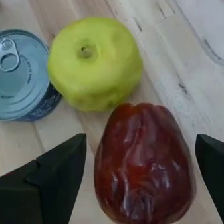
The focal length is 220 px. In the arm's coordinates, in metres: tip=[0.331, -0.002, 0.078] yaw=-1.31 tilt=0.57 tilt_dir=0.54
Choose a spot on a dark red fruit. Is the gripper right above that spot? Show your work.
Dark red fruit: at (142, 163)
Going straight down, the gripper lands at: (144, 143)
Offset right in the picture ~ -0.001 m
Offset up in the picture ~ -0.011 m
Picture right, in the arm's axes = (cos(yaw), sin(yaw)) = (cos(-1.31), sin(-1.31)) = (0.258, -0.966)
Picture up, in the arm's axes = (-sin(yaw), cos(yaw)) = (0.966, 0.258)
Move = offset right * picture right + offset up * picture up = -0.001 * (0.258, -0.966) + (-0.011) * (0.966, 0.258) = (-0.011, -0.002) m
New position = tip + move = (0.331, -0.002) + (-0.011, -0.002) = (0.320, -0.004) m
Length of the move = sqrt((-0.011)**2 + (-0.002)**2) = 0.011 m
Lined up (within 0.02 m)? 0.011 < 0.02, so yes
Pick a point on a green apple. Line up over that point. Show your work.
Green apple: at (95, 64)
Going straight down, the gripper lands at: (144, 143)
Offset right in the picture ~ -0.033 m
Offset up in the picture ~ 0.054 m
Picture right, in the arm's axes = (cos(yaw), sin(yaw)) = (cos(-1.31), sin(-1.31)) = (0.258, -0.966)
Picture up, in the arm's axes = (-sin(yaw), cos(yaw)) = (0.966, 0.258)
Move = offset right * picture right + offset up * picture up = -0.033 * (0.258, -0.966) + 0.054 * (0.966, 0.258) = (0.044, 0.046) m
New position = tip + move = (0.331, -0.002) + (0.044, 0.046) = (0.375, 0.044) m
Length of the move = sqrt(0.044**2 + 0.046**2) = 0.064 m
Already lined up (within 0.02 m)? 0.064 >= 0.02, so no
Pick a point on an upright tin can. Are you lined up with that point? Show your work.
Upright tin can: at (10, 74)
Going straight down, the gripper lands at: (144, 143)
Offset right in the picture ~ -0.126 m
Offset up in the picture ~ 0.063 m
Picture right, in the arm's axes = (cos(yaw), sin(yaw)) = (cos(-1.31), sin(-1.31)) = (0.258, -0.966)
Picture up, in the arm's axes = (-sin(yaw), cos(yaw)) = (0.966, 0.258)
Move = offset right * picture right + offset up * picture up = -0.126 * (0.258, -0.966) + 0.063 * (0.966, 0.258) = (0.028, 0.138) m
New position = tip + move = (0.331, -0.002) + (0.028, 0.138) = (0.359, 0.136) m
Length of the move = sqrt(0.028**2 + 0.138**2) = 0.141 m
Lined up (within 0.02 m)? 0.141 >= 0.02, so no
